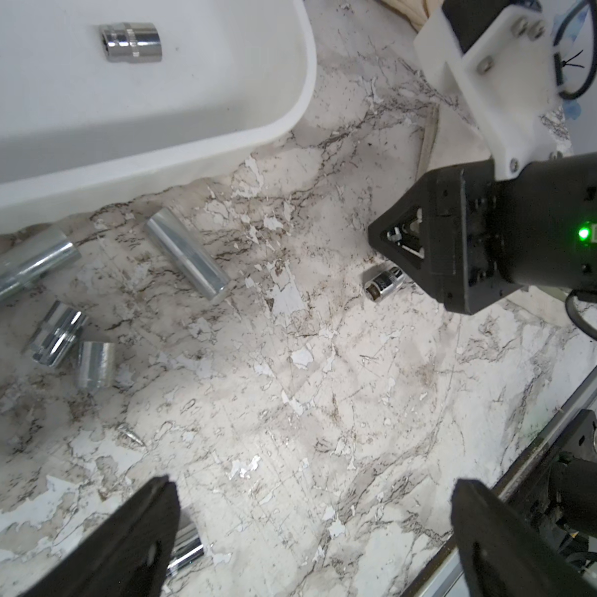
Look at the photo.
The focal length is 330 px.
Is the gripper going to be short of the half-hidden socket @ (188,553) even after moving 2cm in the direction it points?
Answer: Yes.
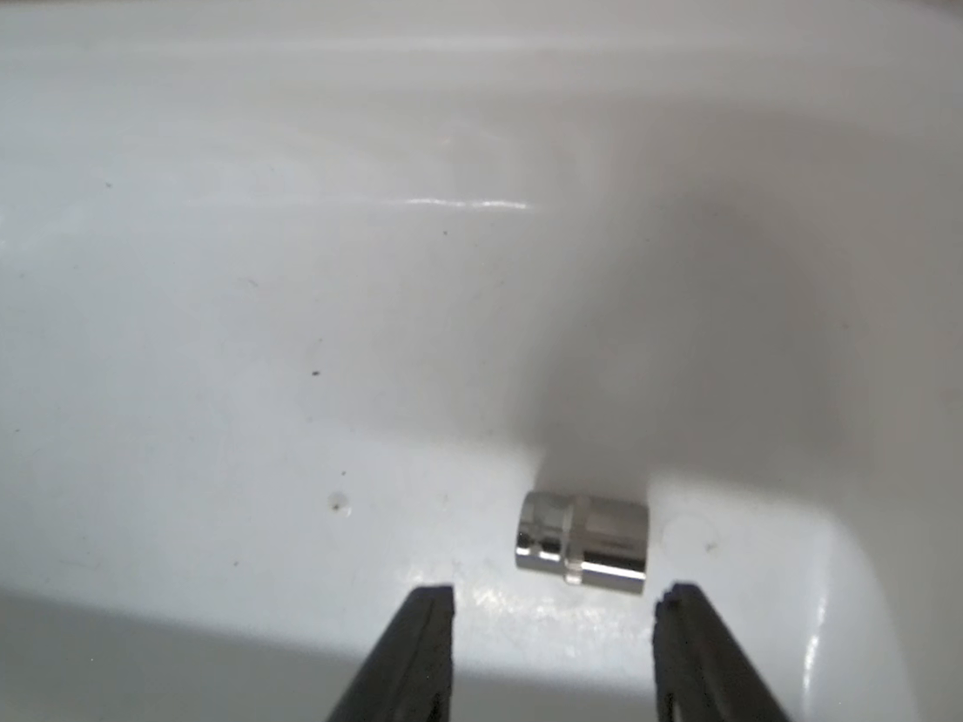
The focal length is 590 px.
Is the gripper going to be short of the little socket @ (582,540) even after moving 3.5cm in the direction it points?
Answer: No.
